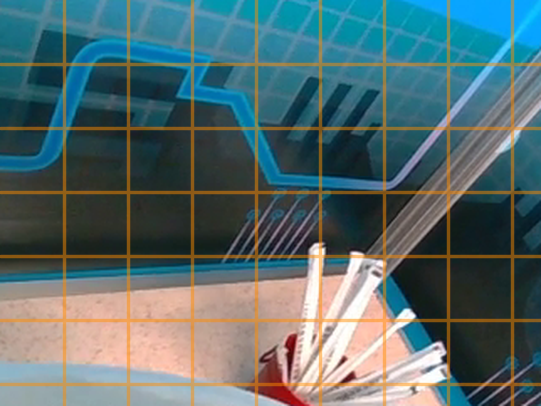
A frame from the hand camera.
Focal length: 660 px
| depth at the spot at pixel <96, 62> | 22.4 in. |
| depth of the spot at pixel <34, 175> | 25.0 in. |
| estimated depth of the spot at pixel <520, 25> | 29.4 in. |
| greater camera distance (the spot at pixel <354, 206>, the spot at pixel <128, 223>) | The spot at pixel <354, 206>. |
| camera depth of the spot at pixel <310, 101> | 28.0 in. |
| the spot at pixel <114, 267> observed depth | 31.1 in. |
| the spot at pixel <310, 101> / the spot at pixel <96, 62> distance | 9.2 in. |
